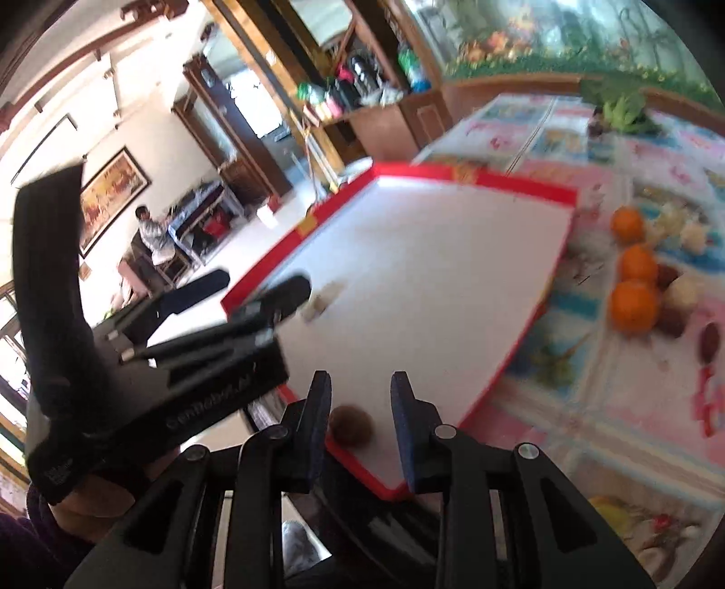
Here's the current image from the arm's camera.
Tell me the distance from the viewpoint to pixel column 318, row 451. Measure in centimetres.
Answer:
7.7 cm
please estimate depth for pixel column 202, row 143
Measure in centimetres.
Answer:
345.0 cm
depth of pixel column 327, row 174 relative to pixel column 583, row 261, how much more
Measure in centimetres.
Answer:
191.7 cm
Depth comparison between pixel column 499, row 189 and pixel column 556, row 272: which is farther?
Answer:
pixel column 499, row 189
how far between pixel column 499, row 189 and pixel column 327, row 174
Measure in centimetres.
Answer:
210.6 cm
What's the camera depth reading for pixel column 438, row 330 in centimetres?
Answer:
17.3 cm
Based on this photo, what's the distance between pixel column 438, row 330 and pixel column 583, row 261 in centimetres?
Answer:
12.6 cm
